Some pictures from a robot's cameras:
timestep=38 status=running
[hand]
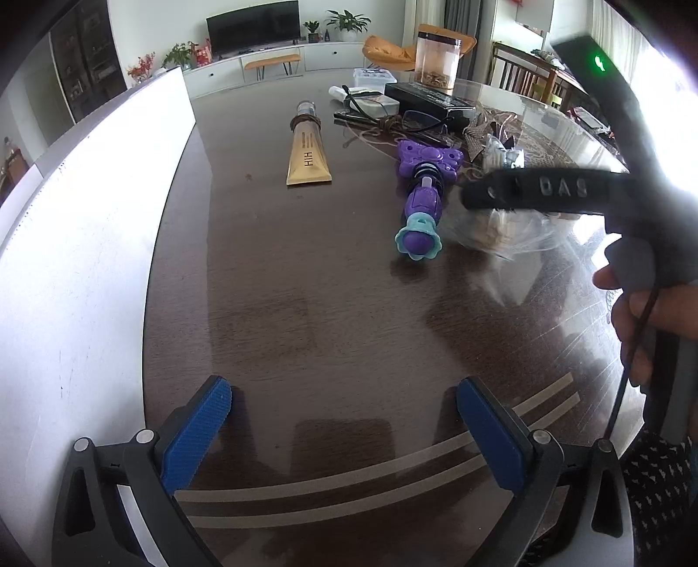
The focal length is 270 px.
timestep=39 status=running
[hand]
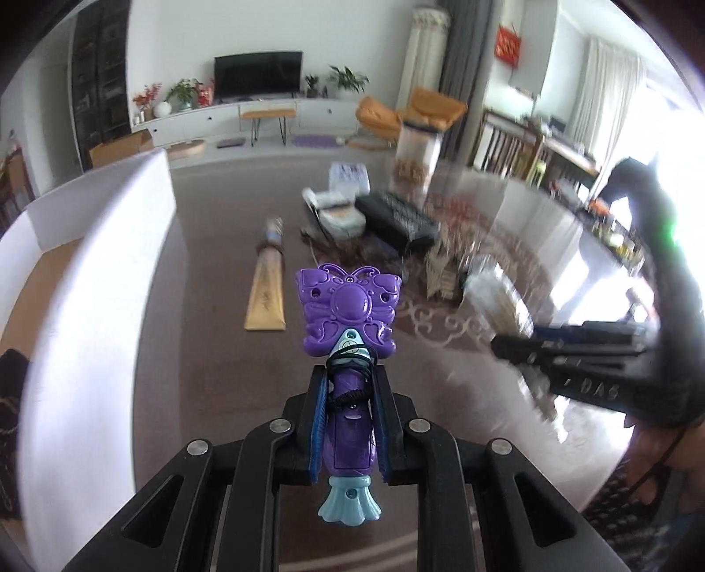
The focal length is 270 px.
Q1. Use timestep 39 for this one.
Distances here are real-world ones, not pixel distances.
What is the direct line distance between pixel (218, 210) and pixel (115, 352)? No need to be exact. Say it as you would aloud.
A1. two hundred fifty millimetres

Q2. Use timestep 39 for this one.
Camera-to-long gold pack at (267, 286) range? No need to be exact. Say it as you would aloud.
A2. two hundred thirty-three millimetres

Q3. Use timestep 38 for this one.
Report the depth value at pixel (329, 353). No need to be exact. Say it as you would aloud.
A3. one hundred twenty-one millimetres

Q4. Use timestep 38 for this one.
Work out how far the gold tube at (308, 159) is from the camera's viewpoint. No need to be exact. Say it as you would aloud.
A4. one hundred eighty-seven millimetres

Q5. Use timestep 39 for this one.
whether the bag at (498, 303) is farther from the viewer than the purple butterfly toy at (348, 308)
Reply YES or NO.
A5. YES

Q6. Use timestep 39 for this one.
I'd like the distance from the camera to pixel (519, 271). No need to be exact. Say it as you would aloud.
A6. three hundred twenty-three millimetres

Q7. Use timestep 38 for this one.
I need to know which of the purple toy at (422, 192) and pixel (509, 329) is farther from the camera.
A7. the purple toy at (422, 192)

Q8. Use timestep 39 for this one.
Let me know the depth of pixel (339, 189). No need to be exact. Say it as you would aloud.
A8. three hundred forty-nine millimetres

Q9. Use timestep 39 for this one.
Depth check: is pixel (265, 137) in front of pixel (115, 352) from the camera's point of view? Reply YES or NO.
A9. NO

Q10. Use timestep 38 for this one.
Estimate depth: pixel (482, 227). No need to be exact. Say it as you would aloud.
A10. one hundred forty-eight millimetres

